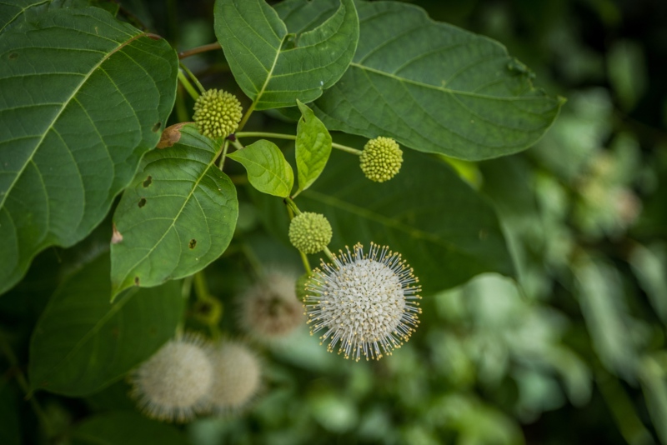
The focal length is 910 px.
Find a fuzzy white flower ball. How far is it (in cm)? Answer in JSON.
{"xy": [363, 302], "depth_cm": 25.5}
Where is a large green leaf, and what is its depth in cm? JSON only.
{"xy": [406, 217], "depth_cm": 30.6}
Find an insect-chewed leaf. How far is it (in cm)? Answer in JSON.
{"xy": [173, 215], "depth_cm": 23.5}
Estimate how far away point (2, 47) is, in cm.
23.2
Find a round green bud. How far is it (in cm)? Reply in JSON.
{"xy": [217, 113], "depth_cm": 24.2}
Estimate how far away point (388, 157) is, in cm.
26.1
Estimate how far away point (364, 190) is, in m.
0.307
